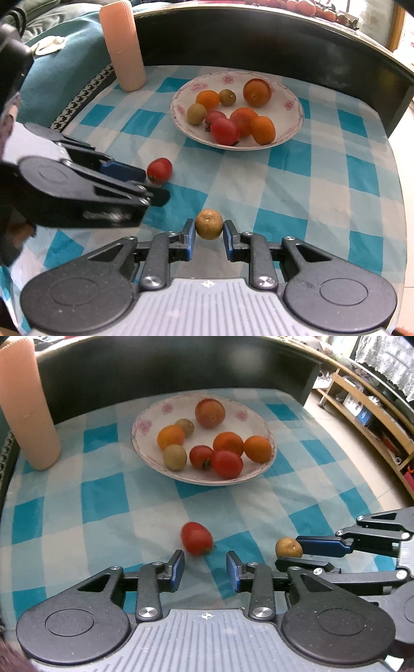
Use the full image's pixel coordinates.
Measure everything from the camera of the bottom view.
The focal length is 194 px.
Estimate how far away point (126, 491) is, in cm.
20.0
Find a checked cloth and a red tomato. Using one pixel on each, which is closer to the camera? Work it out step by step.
Checked cloth: at (103, 501), depth ~ 18.9 cm
Red tomato: at (196, 539), depth ~ 15.7 cm
Compare the depths: 15.7 < 18.9
Closer to the camera: red tomato
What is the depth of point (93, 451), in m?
0.223
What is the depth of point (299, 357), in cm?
27.9
